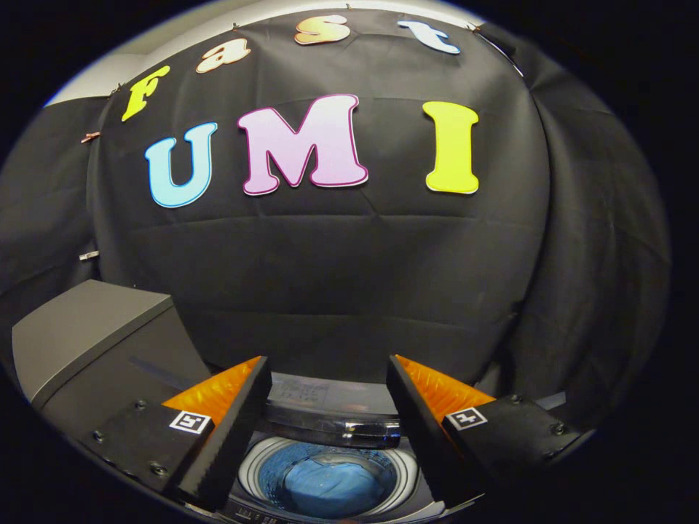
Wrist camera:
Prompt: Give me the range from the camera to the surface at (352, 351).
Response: 0.810 m

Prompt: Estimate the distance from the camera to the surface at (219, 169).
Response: 0.599 m

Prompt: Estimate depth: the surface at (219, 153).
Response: 0.581 m

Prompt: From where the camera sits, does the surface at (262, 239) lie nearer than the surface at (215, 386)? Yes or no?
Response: no

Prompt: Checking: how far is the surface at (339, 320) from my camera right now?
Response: 0.763 m

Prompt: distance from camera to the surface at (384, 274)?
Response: 0.703 m

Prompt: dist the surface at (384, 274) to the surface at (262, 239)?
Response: 0.383 m

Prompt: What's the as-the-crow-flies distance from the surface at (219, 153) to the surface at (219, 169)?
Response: 0.061 m

